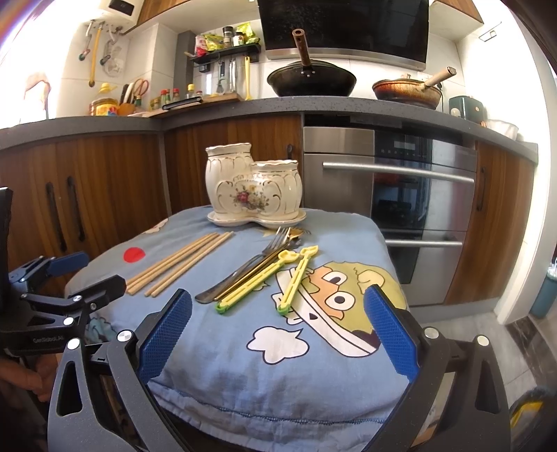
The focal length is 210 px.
<question>What distance is the surface at column 398, row 195 from the camera at? Give it in mm. Roughly is fine. Spell it out.</question>
<answer>five hundred fifty-four millimetres</answer>
<question>Distance of the surface at column 100, row 192 relative to the surface at column 332, row 199? Give it in mm. Roughly is fine. Spell it out.</question>
<answer>six hundred thirty-nine millimetres</answer>
<question>what's the real distance the surface at column 398, row 195 to the surface at column 259, row 266
Give it in mm. Roughly is fine. Spell it out.</question>
<answer>four hundred ninety-nine millimetres</answer>
<question>I'd like to know the distance between the surface at column 189, row 258 and the surface at column 251, row 246. Give it in mm. Roughly is fine. Spell it out.</question>
<answer>ninety-four millimetres</answer>
<question>Is the surface at column 100, row 192 less than 210 millimetres from the camera? (yes/no)</question>
<answer>no</answer>
<question>Report the depth value at the surface at column 332, row 199. Give it in mm. Roughly is fine. Spell it out.</question>
<answer>five hundred ninety-six millimetres</answer>
<question>farther from camera: the surface at column 205, row 143 or the surface at column 251, row 246?</question>
<answer>the surface at column 205, row 143</answer>
<question>Estimate the camera's range to the surface at column 259, row 266. Give it in mm. Roughly is fine. Spell it out.</question>
<answer>two hundred fifty-five millimetres</answer>
